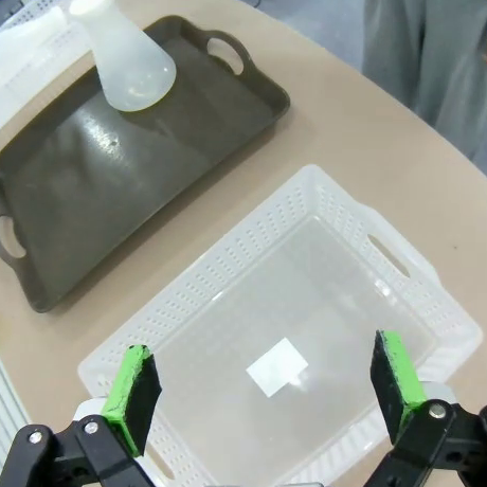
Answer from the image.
> To pick up the small white label, how wide is it across (centimetres)? Tell me briefly.
I'd say 5.0 centimetres.
> Which of the dark brown tray and the small white label is at the front, depth-wise? Tell me briefly.
I'd say the small white label.
> depth of the white basket @ [298, 274]
Answer in centimetres. Tell me briefly.
Somewhere near 38.6 centimetres.
